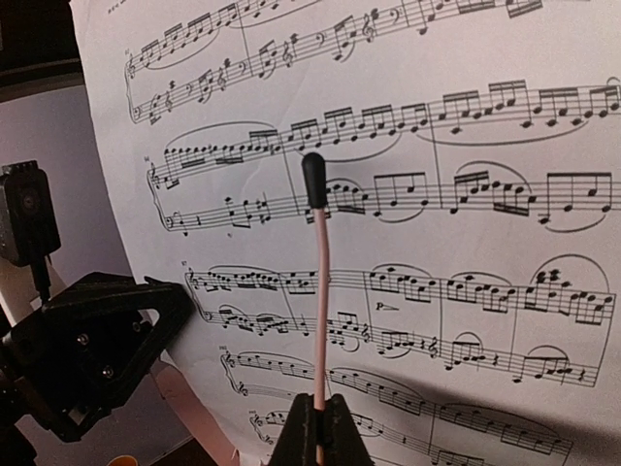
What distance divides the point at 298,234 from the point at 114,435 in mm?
902

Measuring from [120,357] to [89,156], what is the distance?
655 millimetres

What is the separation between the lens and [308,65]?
0.237 feet

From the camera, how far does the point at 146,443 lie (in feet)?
2.200

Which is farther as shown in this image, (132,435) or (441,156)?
(132,435)

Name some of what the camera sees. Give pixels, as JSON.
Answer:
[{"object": "thin pink retainer rod", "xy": [322, 291]}]

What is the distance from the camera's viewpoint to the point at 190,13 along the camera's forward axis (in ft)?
0.283

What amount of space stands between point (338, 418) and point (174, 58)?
0.400ft

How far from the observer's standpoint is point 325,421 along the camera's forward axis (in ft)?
0.253

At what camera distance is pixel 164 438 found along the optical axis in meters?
0.705

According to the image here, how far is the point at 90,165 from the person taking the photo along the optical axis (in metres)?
0.607

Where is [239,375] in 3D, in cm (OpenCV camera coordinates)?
(-3.6, 6.7, 14.1)

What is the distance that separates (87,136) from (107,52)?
65.7 cm

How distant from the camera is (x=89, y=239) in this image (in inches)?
24.07

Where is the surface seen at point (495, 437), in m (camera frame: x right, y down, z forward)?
(0.059, 0.067, 0.082)

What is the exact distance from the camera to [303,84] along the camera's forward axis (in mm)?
75

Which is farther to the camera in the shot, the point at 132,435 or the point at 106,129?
the point at 132,435

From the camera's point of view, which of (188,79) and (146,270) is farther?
(146,270)
